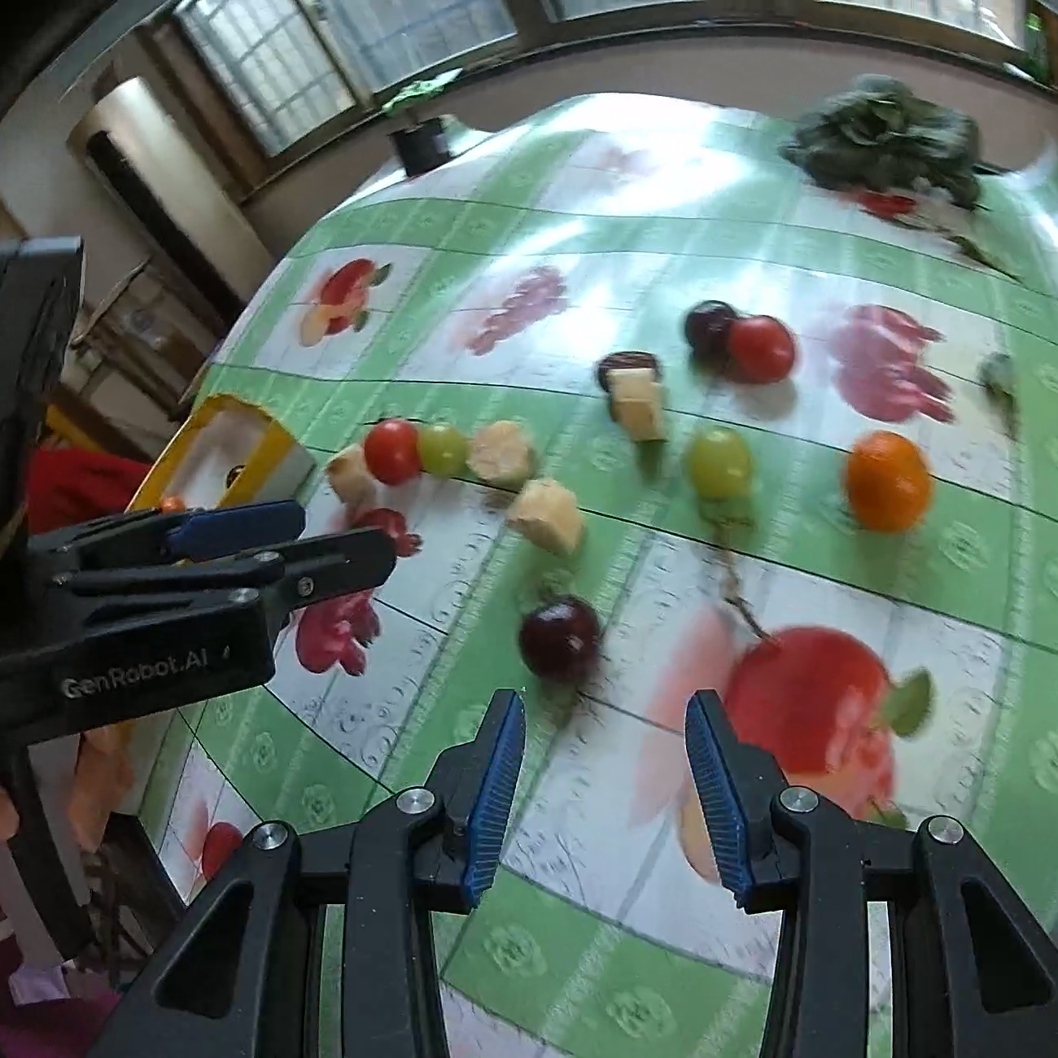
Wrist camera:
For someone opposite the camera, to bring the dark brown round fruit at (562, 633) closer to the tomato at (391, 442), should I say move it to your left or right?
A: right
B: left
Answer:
A
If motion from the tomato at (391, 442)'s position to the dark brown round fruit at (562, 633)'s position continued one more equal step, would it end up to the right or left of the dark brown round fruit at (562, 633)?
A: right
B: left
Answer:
A
